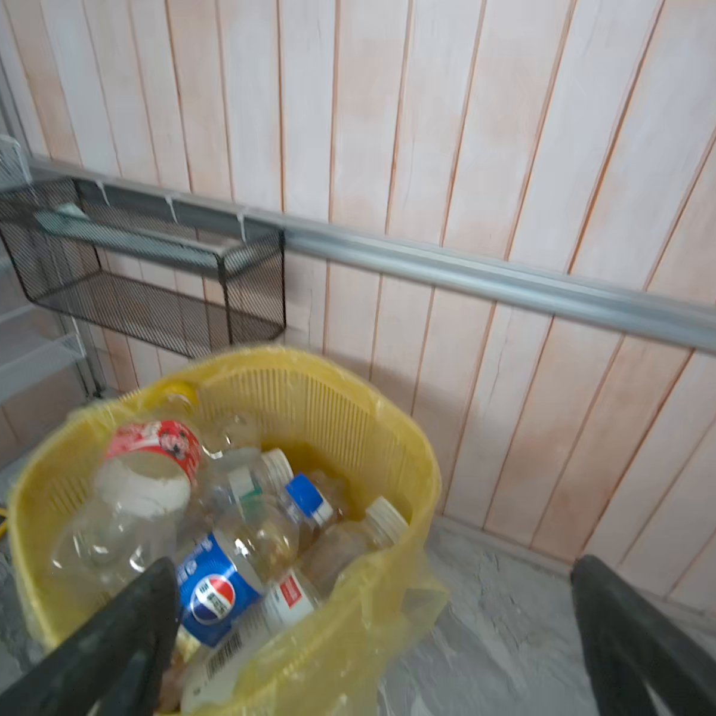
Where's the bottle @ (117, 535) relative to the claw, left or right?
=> It's left for the bottle @ (117, 535).
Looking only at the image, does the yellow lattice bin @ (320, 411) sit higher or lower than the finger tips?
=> The yellow lattice bin @ (320, 411) is higher in the image.
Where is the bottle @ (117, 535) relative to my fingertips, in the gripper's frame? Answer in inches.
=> In the tool frame, the offset from the fingertips to the bottle @ (117, 535) is 7.0 inches left, 5.8 inches down and 5.4 inches forward.
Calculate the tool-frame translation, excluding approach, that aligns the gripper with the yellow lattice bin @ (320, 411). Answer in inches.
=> Move the gripper 2.0 inches left and 5.8 inches down.
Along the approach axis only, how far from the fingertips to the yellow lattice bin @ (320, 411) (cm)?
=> Something like 27.9 centimetres.
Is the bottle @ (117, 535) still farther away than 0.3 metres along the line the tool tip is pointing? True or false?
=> False.
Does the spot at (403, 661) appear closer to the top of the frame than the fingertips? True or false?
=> False.
